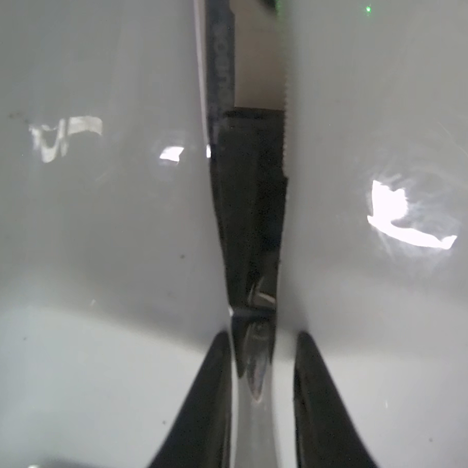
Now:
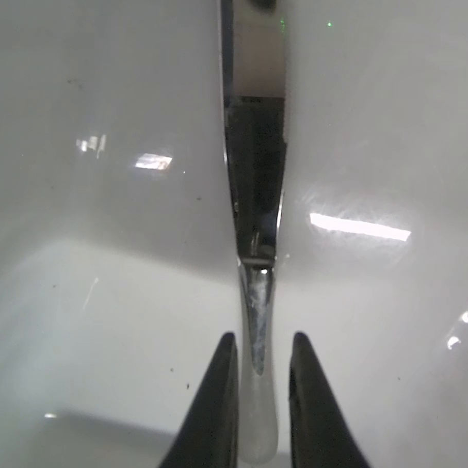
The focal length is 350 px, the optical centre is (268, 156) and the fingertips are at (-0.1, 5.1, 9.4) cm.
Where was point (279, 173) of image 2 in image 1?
[280, 212]
